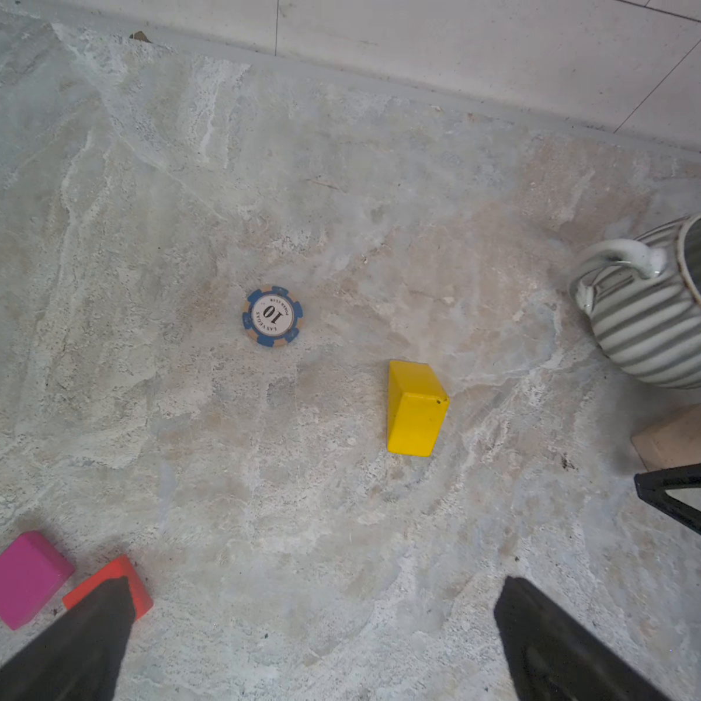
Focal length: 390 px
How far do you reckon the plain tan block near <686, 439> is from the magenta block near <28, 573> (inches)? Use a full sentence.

The distance separating the plain tan block near <686, 439> and the magenta block near <28, 573> is roughly 15.9 in.

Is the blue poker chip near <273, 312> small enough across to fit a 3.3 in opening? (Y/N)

Y

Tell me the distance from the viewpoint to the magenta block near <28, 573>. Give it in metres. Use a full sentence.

The magenta block near <28, 573> sits 0.193 m from the camera.

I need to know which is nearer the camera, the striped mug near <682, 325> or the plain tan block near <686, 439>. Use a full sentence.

Depth-wise, of the striped mug near <682, 325> and the plain tan block near <686, 439>, the nearer is the striped mug.

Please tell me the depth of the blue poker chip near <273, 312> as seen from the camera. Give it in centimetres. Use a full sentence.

From the lens, the blue poker chip near <273, 312> is about 26.1 cm away.

